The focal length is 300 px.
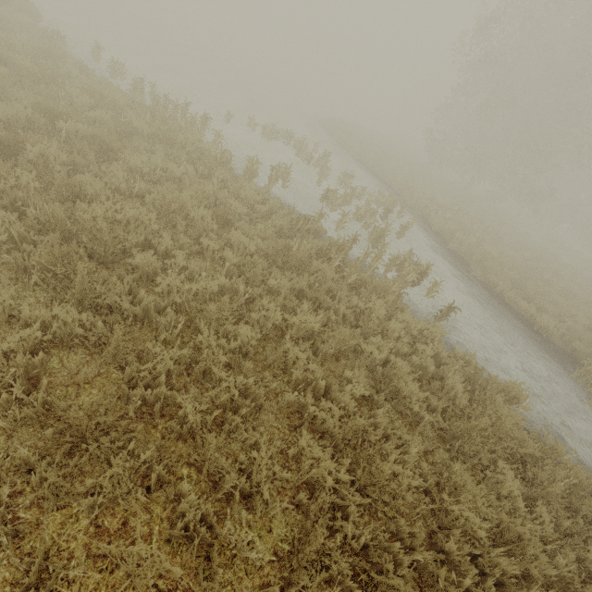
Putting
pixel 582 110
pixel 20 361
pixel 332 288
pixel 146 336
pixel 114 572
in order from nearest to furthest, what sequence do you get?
pixel 114 572 → pixel 20 361 → pixel 146 336 → pixel 332 288 → pixel 582 110

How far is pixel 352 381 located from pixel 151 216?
4268 mm

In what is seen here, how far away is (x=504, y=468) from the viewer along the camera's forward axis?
179 inches

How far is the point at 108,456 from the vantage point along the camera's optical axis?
2801 millimetres

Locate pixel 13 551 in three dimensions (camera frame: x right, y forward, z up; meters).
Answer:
(-2.00, 2.10, -1.81)

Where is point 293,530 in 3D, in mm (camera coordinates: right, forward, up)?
(-24, 3033, -2403)

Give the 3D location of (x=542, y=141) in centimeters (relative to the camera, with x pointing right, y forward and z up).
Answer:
(1949, 2341, 1225)

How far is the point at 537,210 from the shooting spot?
25.8 meters

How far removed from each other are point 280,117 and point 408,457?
23.2m

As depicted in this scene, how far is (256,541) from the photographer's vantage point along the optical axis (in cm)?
285

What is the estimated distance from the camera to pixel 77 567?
216 cm

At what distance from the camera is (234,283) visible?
16.5 ft

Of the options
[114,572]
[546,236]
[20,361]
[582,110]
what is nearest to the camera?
[114,572]

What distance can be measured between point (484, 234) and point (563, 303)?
5.38 m

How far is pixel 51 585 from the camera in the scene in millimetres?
2119

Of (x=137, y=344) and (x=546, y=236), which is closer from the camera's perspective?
(x=137, y=344)

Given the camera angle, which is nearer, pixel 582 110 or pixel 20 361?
pixel 20 361

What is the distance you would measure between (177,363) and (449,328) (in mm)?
6930

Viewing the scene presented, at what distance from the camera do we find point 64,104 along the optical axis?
716 cm

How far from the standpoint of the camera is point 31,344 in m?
3.06

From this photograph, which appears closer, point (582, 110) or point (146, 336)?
point (146, 336)
